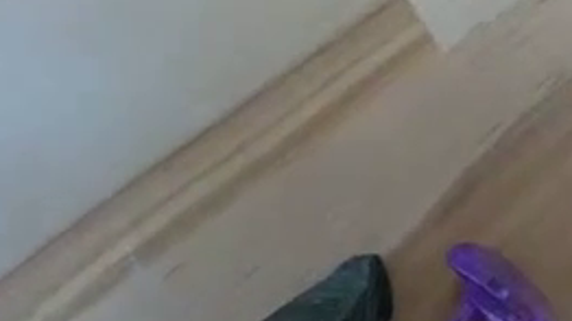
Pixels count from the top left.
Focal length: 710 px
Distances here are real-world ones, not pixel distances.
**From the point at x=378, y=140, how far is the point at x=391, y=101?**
0.6 centimetres.

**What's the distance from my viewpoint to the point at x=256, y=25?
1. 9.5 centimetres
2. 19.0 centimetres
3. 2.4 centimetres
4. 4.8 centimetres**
1.

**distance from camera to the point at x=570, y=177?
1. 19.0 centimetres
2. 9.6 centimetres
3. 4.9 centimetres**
2.

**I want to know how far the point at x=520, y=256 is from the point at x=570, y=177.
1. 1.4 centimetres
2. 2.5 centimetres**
1.

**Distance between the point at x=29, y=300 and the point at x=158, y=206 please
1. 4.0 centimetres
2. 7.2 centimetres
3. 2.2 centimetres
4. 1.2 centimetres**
3.

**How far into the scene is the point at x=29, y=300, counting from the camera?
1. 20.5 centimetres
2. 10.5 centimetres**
2.

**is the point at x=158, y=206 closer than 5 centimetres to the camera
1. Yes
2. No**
2.

